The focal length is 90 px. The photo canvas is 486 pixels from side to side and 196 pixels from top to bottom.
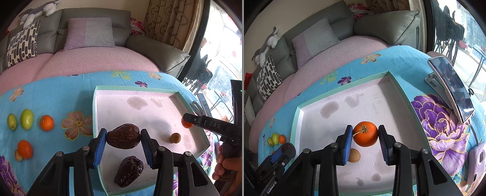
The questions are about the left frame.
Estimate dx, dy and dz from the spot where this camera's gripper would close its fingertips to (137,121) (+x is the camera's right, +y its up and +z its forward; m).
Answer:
(0.033, -0.001, 0.078)

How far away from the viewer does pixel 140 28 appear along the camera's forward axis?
0.853 meters

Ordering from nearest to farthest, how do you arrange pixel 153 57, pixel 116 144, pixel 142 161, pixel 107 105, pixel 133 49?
pixel 116 144, pixel 142 161, pixel 107 105, pixel 153 57, pixel 133 49

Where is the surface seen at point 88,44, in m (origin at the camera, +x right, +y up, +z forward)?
(-0.248, 0.449, 0.524)

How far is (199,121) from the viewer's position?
0.130 m

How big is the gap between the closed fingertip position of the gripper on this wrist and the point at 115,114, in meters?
0.084

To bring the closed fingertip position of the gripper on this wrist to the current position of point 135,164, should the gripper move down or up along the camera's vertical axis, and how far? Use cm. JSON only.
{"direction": "down", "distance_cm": 5.0}

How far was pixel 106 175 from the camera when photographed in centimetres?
12.0

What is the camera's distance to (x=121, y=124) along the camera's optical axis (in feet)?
0.644

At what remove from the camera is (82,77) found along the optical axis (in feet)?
0.946

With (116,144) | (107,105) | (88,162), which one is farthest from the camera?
(107,105)

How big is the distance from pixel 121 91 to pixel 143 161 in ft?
0.589

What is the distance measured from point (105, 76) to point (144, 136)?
0.882ft

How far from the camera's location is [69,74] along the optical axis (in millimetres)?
320

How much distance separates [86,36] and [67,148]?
2.304ft

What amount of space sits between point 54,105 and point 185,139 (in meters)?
0.357

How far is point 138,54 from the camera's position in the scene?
0.586 m

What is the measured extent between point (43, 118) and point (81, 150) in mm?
138

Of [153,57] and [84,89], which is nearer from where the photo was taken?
[84,89]

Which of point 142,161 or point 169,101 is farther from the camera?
point 169,101

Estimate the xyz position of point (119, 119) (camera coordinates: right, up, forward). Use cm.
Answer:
(-0.6, -2.9, 20.3)

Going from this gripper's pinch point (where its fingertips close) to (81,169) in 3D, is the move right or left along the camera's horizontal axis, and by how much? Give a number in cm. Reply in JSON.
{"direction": "left", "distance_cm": 3.1}

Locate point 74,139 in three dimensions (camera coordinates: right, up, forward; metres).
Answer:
(-0.094, -0.063, 0.153)

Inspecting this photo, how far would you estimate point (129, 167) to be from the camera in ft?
0.367

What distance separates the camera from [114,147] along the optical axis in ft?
0.518

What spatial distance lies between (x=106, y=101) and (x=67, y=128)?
115mm

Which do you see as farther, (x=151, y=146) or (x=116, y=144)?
(x=116, y=144)
